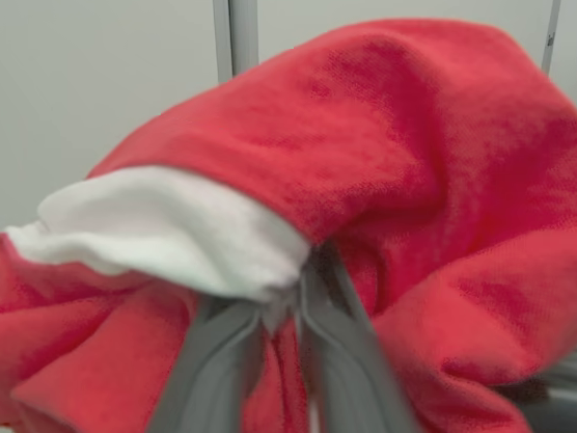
Of the surface at (397, 167) and the surface at (56, 132), the more remote from the camera is the surface at (56, 132).
Of the surface at (286, 30) and the surface at (230, 195), the more remote from the camera is the surface at (286, 30).
The distance from the camera to the surface at (473, 199) is 3.5 in.
